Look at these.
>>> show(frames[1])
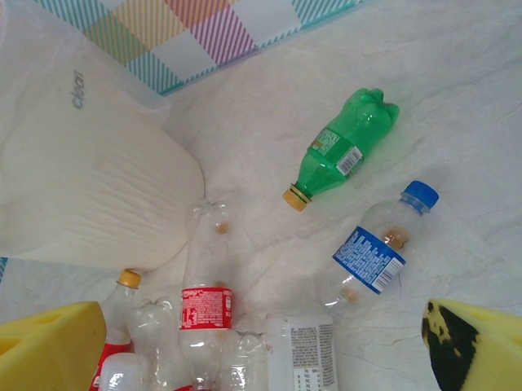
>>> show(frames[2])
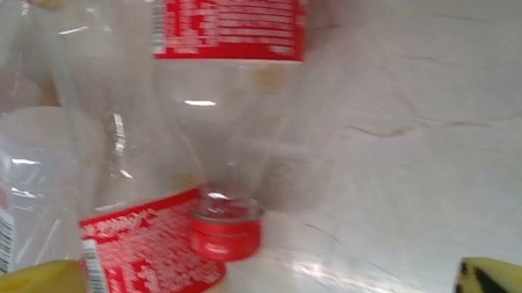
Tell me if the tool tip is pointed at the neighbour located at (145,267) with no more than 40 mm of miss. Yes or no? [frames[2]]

no

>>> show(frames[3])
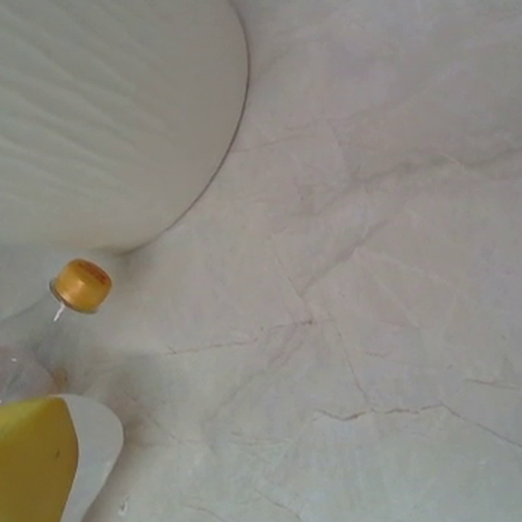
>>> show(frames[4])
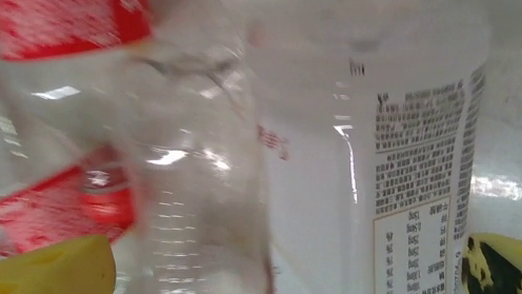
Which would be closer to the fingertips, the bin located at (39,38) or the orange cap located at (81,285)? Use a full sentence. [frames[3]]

Comparing distances from the fingertips to the bin located at (39,38) and to the orange cap located at (81,285), the shorter one belongs to the bin.

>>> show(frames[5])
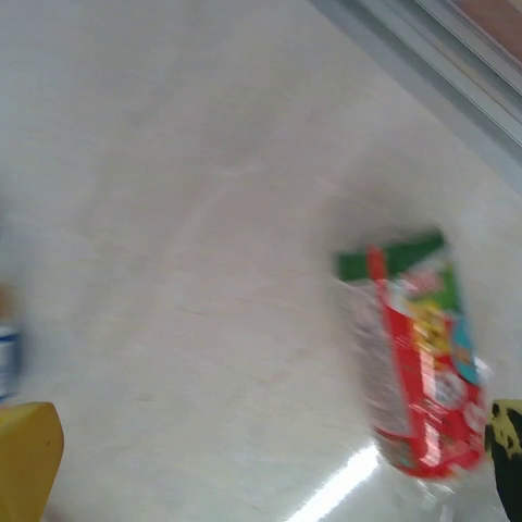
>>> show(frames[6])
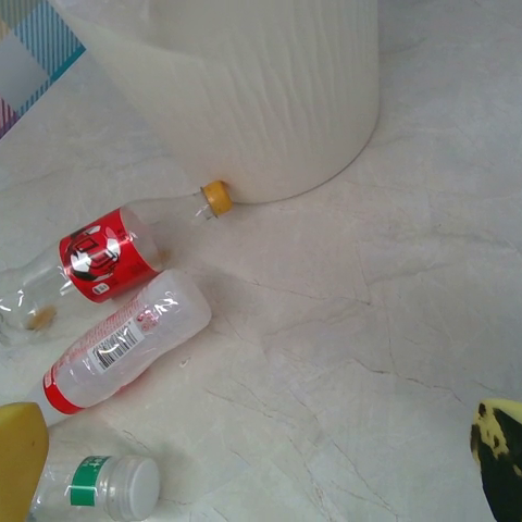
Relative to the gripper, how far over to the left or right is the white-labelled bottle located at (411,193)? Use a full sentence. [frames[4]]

For the fingers to line up with the white-labelled bottle located at (411,193), the hand should shift 34 mm to the right.

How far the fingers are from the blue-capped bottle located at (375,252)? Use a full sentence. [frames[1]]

The gap from the gripper tips to the blue-capped bottle located at (375,252) is around 227 mm.

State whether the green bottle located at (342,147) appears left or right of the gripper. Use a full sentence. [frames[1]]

Aligning the TCP with the green bottle located at (342,147) requires a shift to the right.

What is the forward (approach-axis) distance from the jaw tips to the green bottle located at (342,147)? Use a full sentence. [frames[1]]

Measured along the approach axis, the fingertips are short of the green bottle located at (342,147) by 269 mm.

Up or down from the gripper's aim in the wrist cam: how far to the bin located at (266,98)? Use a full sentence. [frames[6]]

The TCP, moving up or down in the tool frame to center on the bin located at (266,98), needs to go 43 mm up.

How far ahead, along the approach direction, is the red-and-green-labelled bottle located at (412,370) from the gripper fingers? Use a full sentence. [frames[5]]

Measured along the approach axis, the fingertips are short of the red-and-green-labelled bottle located at (412,370) by 93 mm.

